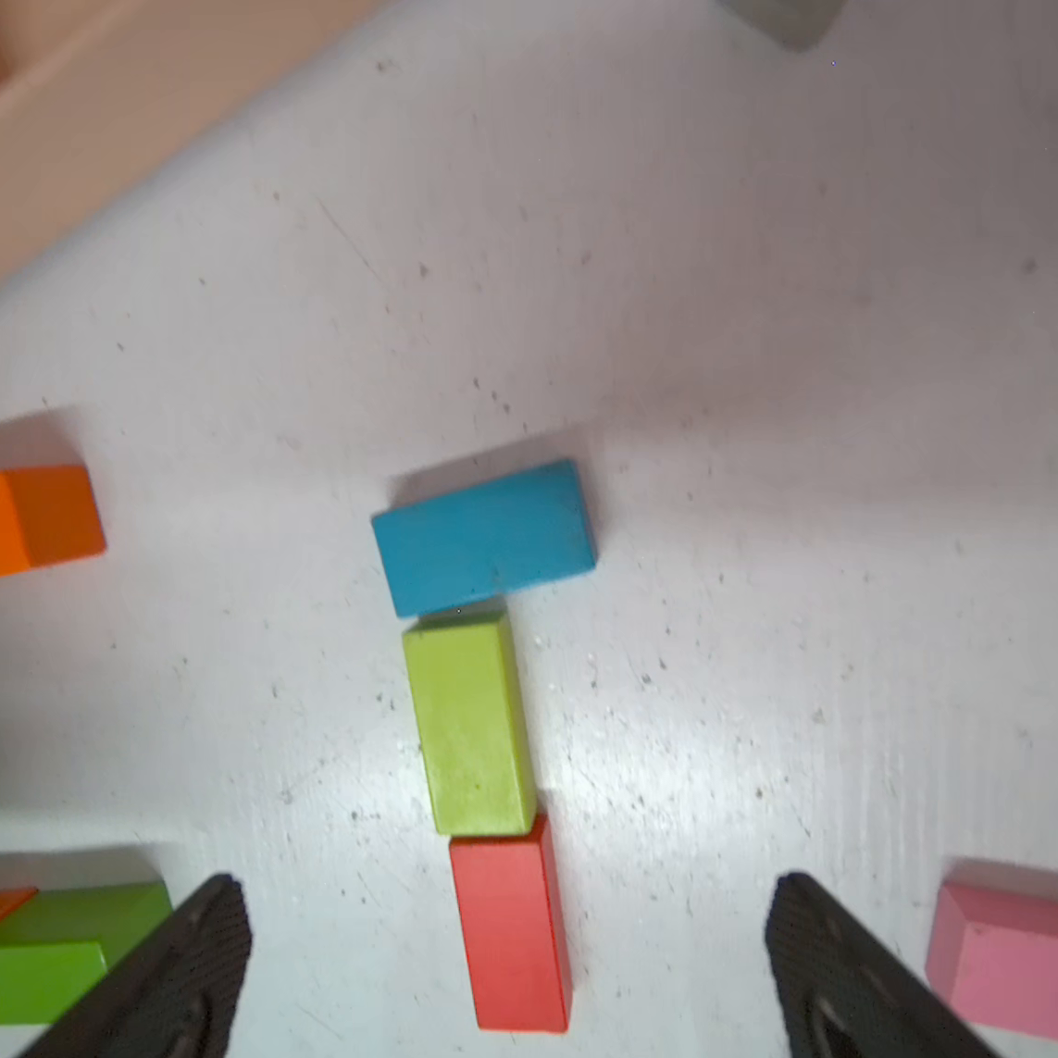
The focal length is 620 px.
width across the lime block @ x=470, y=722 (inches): 1.3
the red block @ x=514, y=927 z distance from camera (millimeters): 191
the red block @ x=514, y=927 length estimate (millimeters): 62
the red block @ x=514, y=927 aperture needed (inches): 1.3
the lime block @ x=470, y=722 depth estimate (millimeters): 184
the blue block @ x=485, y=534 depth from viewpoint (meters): 0.172
